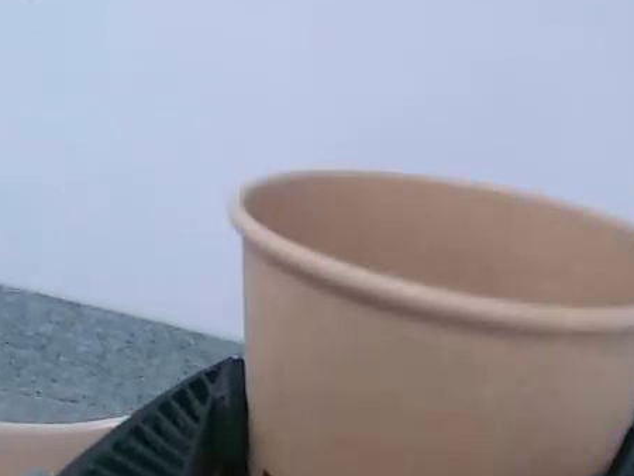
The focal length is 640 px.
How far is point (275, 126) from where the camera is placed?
1.129 ft

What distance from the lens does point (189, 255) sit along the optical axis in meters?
0.384

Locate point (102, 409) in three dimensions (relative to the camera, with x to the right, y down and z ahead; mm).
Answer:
(-111, 89, 327)

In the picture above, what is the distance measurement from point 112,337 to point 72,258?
57 mm

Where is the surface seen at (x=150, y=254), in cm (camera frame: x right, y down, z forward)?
(-10.2, 1.0, 38.4)

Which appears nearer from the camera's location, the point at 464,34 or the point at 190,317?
the point at 464,34

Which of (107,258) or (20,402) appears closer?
(20,402)

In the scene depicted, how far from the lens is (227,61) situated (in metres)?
0.328

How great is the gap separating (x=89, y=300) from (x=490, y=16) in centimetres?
28.5

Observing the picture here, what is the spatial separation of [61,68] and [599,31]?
27.1 centimetres

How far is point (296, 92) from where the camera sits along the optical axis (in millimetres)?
335

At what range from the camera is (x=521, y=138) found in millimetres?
347

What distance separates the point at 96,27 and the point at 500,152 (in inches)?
8.69

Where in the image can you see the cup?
[445, 365]

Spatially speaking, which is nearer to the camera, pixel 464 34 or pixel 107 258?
pixel 464 34

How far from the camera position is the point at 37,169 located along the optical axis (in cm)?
35.9

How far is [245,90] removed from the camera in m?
0.335

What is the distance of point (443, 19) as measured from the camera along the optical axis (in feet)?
1.045
